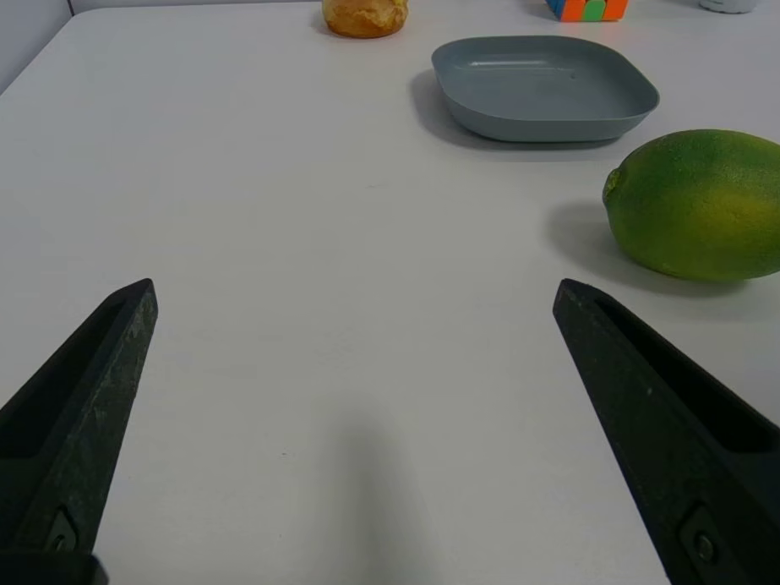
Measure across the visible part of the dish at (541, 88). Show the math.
Real size ≈ 13.4 cm
Opposite edges: (440, 89), (657, 89)
Size in the image = 657 - 440 = 217 px
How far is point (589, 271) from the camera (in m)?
0.25
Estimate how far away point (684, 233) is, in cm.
21.8
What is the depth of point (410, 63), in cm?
43.2
